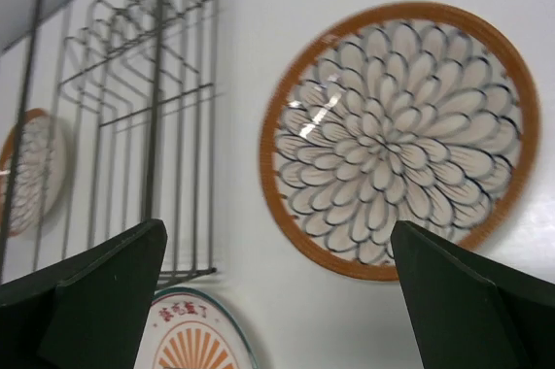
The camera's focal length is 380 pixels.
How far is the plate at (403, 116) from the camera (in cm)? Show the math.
Real span ≈ 21.2 cm
Edges: (264, 192), (533, 82)
Span in the image = √((533 - 264)² + (192 - 82)²) = 291 px
Depth = focal length · real span / span in the image = 380 · 21.2 / 291 = 27.7 cm
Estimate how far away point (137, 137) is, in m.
0.489
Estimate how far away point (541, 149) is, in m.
0.243
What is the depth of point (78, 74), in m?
0.609
